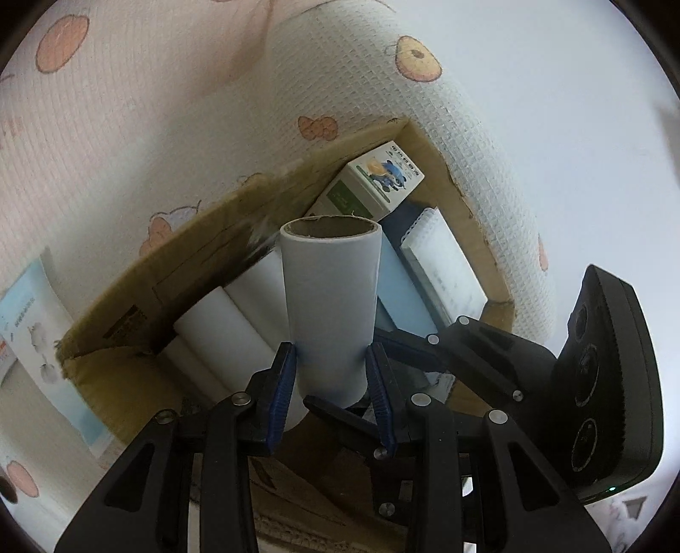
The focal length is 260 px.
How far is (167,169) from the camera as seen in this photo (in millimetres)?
259

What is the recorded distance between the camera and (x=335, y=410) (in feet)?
0.356

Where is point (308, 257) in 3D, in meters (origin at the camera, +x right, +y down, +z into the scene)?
(-0.010, -0.009, 0.090)

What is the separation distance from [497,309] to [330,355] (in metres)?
0.271

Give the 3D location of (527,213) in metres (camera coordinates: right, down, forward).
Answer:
(0.239, -0.089, 0.255)

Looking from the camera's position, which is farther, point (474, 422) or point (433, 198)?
point (433, 198)

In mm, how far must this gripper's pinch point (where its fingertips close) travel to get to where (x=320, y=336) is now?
30

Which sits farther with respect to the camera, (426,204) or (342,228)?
(426,204)

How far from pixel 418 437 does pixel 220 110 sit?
1.313 ft

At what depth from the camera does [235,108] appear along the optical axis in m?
0.272

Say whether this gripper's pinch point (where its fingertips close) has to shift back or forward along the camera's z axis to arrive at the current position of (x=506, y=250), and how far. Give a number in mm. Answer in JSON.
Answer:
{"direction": "forward", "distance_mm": 140}

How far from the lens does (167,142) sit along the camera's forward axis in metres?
0.257

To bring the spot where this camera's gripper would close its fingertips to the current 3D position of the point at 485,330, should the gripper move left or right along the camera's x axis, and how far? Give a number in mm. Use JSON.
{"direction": "right", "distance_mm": 71}

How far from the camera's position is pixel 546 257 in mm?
276

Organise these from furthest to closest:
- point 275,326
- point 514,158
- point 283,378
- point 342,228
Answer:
point 514,158, point 275,326, point 342,228, point 283,378

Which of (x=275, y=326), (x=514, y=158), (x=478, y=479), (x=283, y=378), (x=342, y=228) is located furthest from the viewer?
(x=514, y=158)

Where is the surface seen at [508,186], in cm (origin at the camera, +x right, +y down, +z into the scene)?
(20.5, -11.7, 24.6)

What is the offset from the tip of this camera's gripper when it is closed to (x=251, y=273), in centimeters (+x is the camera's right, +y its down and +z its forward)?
(-5.7, -4.2, 3.9)

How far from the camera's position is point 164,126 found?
0.823ft

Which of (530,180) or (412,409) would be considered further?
(530,180)

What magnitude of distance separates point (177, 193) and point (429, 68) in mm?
329

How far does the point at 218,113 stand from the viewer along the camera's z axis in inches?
11.00

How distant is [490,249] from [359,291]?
24.9cm

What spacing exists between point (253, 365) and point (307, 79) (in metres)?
0.278

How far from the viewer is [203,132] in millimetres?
286

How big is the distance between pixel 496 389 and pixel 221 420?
10.2 cm

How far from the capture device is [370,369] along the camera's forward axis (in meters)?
0.101
